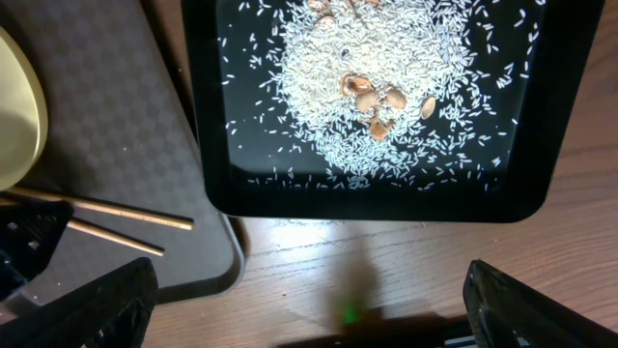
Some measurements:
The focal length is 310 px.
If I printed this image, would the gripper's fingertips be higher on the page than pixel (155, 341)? yes
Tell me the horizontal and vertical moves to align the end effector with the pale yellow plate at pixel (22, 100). 0.255 m left and 0.015 m up
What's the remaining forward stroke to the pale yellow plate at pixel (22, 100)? 0.205 m
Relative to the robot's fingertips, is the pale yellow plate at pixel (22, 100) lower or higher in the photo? higher
